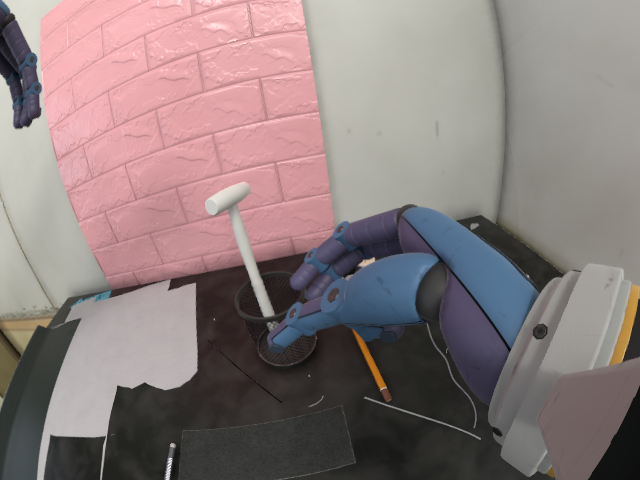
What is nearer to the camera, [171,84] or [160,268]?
[171,84]

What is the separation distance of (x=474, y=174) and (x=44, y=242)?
1.15m

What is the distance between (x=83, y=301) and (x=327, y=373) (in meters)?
0.67

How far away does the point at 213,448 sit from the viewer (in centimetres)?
19.3

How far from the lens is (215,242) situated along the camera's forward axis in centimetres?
49.1

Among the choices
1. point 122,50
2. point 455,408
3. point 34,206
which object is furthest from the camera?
point 34,206

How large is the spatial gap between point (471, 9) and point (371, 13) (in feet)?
0.86

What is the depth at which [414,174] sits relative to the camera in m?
0.50

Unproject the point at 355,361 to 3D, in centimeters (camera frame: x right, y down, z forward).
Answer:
(4.4, 15.0, 28.6)

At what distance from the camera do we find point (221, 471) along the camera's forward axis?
16.9cm

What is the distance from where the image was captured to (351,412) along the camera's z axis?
0.23 m

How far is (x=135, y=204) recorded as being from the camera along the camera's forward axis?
42.0cm

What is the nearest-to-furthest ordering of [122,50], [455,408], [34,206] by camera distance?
1. [455,408]
2. [122,50]
3. [34,206]

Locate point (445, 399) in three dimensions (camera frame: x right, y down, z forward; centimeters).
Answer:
(13.7, 17.5, 21.5)

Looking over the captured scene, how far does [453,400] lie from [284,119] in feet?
1.57

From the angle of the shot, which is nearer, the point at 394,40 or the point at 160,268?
the point at 394,40

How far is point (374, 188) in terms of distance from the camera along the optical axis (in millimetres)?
500

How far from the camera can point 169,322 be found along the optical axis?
380mm

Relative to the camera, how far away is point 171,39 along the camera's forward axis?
0.29 metres

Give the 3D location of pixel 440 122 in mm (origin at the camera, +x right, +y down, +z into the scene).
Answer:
(252, -246, 450)

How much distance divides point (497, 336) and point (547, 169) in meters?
0.58

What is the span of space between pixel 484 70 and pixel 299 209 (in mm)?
533
